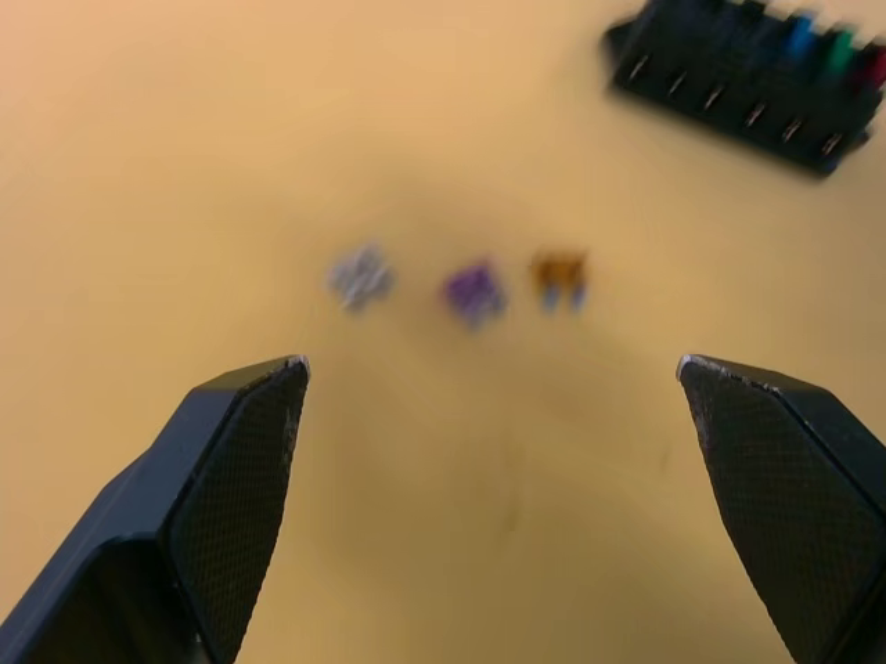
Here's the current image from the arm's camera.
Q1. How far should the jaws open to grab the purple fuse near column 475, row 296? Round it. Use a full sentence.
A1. Measured across, the purple fuse near column 475, row 296 comes to 2 cm.

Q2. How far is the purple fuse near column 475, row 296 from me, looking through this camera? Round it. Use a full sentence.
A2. From the lens, the purple fuse near column 475, row 296 is about 19 cm away.

